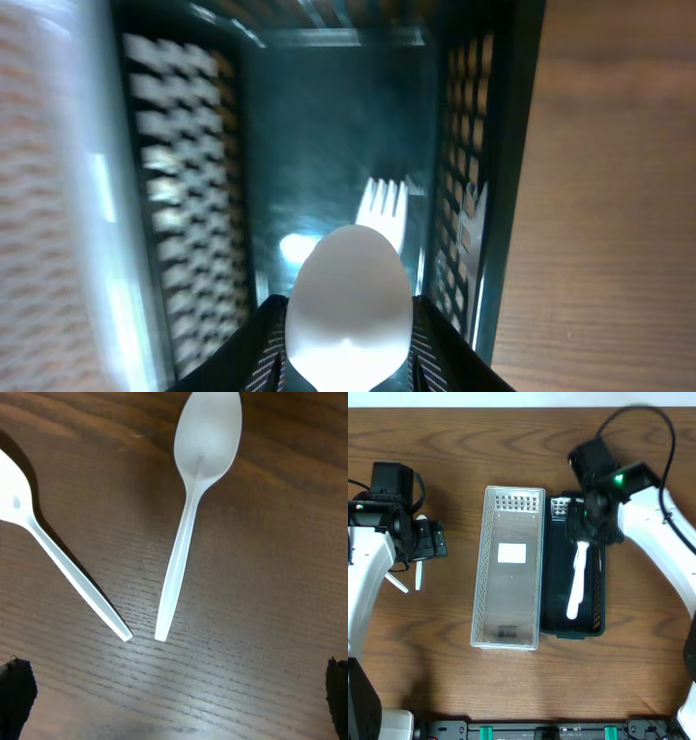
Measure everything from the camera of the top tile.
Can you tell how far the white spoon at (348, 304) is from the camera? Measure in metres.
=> Around 0.088 m.
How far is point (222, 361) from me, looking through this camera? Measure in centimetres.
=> It's 6.5 cm away.
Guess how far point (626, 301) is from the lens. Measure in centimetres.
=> 19.0 cm.
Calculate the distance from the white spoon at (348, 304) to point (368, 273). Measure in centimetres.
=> Close to 0.9 cm.
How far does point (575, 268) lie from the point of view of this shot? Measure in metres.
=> 0.189 m, roughly.
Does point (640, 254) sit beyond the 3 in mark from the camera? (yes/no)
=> Yes
